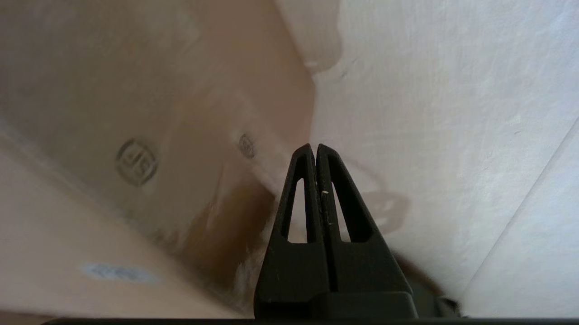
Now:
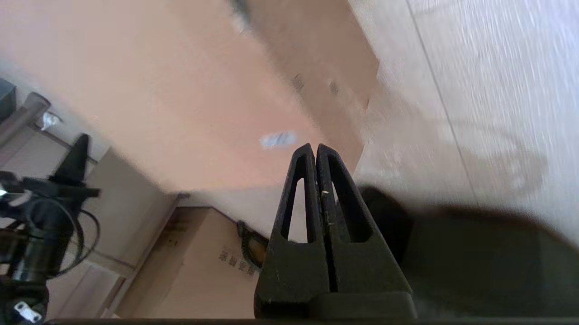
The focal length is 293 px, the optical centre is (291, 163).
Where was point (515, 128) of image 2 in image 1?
[381, 167]
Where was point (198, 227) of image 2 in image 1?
out of view
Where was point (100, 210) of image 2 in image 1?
out of view
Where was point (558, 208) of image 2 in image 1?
[415, 246]
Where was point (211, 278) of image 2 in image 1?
out of view
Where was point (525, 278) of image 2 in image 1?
out of view
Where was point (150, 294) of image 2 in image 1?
out of view
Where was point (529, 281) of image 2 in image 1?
out of view
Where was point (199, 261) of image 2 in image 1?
out of view
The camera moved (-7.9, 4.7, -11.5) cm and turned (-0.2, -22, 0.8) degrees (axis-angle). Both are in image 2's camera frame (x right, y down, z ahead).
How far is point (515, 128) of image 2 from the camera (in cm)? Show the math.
Same point in image 1: (381, 167)
Lens distortion: small
Corrected for the turn = (381, 167) rotated by (0.2, 22, -0.8) degrees = (529, 164)
Shift in y = 164 - 128 = 36 px
Pixels from centre = 164 - 163 = 1 px
Depth = (focal length * move down - pixels from centre * move ahead) / shift = (293 * 4.7 - 1 * (-11.5)) / 36 = (1377.1 - (-11.5)) / 36 = 1388.6 / 36 = 38.6 cm
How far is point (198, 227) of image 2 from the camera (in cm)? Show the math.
Same point in image 1: out of view, so can't triangulate
Estimated depth ~ 102.5 cm
